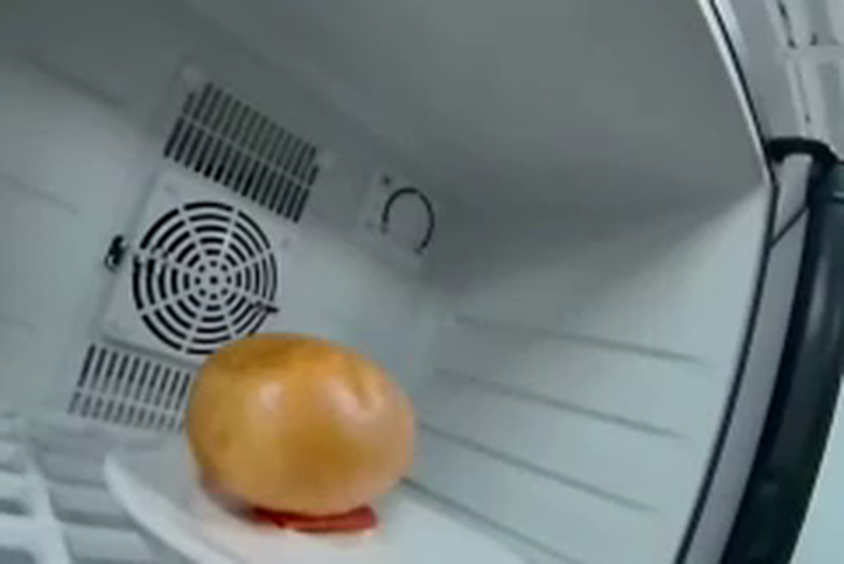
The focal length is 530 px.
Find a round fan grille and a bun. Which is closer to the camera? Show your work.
Round fan grille: at (201, 282), depth ~ 26.6 cm
Bun: at (295, 425), depth ~ 13.6 cm
Depths: 13.6 < 26.6
Answer: bun
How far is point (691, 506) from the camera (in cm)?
23.4
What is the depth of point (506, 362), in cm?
33.1
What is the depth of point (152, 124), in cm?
23.8
